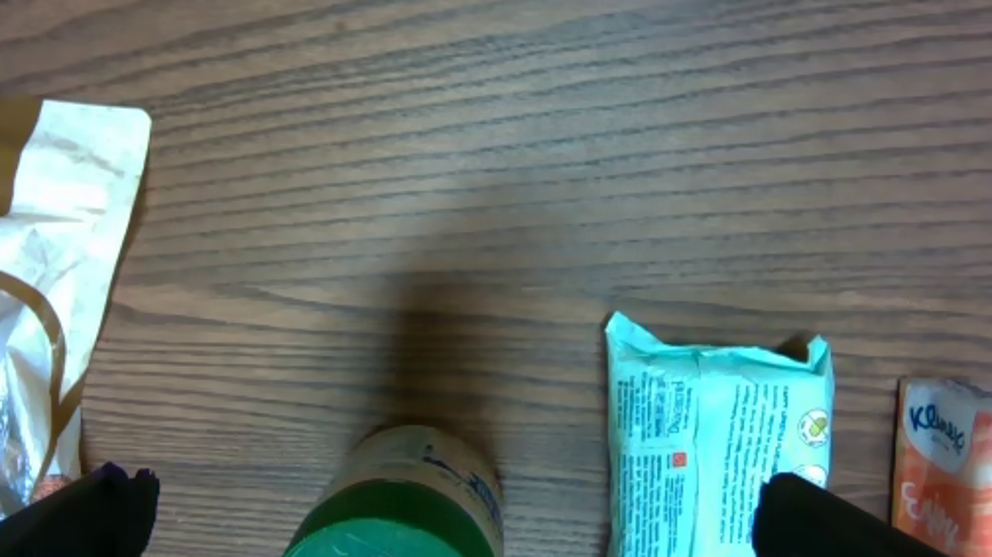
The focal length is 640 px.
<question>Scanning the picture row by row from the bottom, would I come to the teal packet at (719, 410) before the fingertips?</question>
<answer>no</answer>
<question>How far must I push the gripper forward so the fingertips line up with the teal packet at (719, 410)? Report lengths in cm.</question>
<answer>11 cm</answer>
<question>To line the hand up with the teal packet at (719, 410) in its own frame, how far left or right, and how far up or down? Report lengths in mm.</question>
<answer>90 mm right / 62 mm down</answer>
